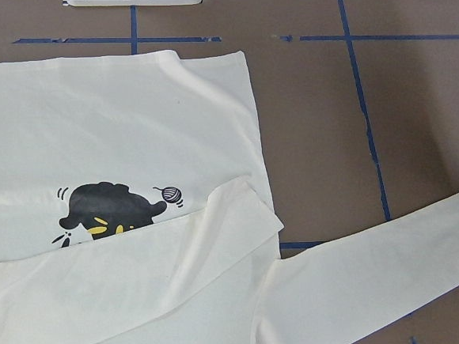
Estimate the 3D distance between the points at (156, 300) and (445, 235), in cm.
46.7
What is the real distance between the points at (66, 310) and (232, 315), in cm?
23.9
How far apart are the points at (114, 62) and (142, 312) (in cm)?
44.2
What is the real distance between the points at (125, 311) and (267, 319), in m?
0.20
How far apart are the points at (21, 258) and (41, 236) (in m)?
0.04
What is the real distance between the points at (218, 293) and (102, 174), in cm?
26.4
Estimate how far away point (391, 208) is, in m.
0.88
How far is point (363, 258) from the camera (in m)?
0.84
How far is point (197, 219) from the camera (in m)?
0.85
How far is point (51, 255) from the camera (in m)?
0.81
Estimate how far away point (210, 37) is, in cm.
101.1
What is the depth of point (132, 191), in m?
0.86
